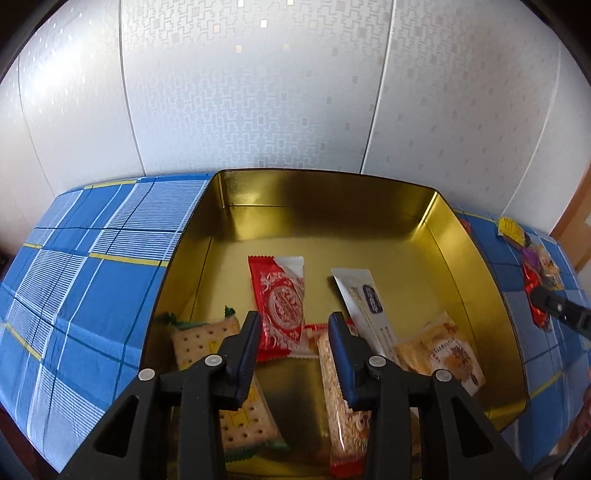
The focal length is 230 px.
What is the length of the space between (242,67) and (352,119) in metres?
0.175

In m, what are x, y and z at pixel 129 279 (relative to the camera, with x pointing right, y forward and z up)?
(-0.175, 0.193, -0.024)

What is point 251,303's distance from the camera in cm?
18.8

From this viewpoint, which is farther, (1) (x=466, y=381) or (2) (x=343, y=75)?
(2) (x=343, y=75)

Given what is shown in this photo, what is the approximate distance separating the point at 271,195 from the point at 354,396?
234mm

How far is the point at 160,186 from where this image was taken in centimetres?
30.0

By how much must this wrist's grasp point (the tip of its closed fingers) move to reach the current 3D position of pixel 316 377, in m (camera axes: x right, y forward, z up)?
(0.017, 0.021, -0.055)

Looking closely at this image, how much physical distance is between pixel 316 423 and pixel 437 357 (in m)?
0.105

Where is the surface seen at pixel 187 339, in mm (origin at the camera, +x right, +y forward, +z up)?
(-72, 133, -56)

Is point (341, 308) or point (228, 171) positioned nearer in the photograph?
point (341, 308)

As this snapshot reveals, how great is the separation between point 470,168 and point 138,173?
2.076 feet

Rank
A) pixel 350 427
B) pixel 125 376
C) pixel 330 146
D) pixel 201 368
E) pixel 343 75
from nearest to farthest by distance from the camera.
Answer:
pixel 201 368 → pixel 350 427 → pixel 125 376 → pixel 343 75 → pixel 330 146

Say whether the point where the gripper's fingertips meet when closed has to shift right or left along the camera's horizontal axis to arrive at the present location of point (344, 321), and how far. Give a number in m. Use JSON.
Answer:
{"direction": "right", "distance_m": 0.025}

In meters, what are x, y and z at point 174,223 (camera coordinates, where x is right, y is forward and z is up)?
(-0.149, 0.250, 0.041)

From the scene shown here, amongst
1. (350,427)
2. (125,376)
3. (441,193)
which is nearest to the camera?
(350,427)

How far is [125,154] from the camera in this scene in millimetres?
303

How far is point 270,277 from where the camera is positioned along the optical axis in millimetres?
178

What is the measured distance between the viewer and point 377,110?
0.263 meters

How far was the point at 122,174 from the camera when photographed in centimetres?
33.5

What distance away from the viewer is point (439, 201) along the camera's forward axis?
23.8 cm

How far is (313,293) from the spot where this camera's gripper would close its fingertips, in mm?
71

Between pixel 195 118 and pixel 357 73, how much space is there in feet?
0.802

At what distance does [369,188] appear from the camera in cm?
25.1

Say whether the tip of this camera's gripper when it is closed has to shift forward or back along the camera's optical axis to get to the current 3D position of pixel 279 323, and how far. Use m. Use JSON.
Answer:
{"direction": "forward", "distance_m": 0.022}

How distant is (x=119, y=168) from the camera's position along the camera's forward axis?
1.064 ft

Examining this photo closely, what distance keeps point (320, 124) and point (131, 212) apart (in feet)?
0.996

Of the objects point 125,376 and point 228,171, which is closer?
point 125,376
